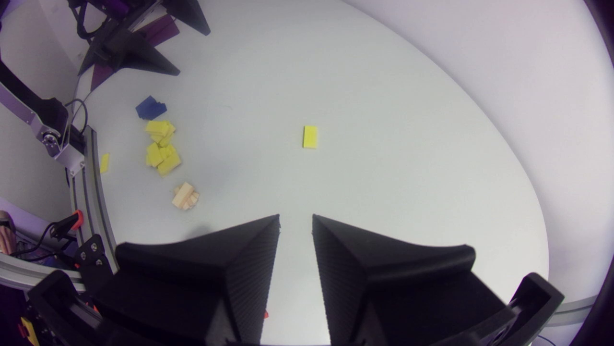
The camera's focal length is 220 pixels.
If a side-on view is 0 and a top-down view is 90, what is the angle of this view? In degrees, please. 67
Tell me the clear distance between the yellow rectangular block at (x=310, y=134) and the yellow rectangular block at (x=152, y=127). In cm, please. 23.1
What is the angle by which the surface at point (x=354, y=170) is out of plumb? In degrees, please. 90
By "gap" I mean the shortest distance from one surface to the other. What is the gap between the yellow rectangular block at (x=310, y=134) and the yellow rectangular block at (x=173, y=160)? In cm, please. 20.5
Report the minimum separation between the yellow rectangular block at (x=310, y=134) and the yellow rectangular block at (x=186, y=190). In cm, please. 18.5
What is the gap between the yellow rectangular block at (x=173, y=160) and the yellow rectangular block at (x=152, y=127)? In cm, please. 3.2
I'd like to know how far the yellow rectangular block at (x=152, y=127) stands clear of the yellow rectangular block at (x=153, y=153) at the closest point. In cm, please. 1.6
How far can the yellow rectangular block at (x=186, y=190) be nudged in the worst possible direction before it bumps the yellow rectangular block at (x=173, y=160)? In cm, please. 4.0
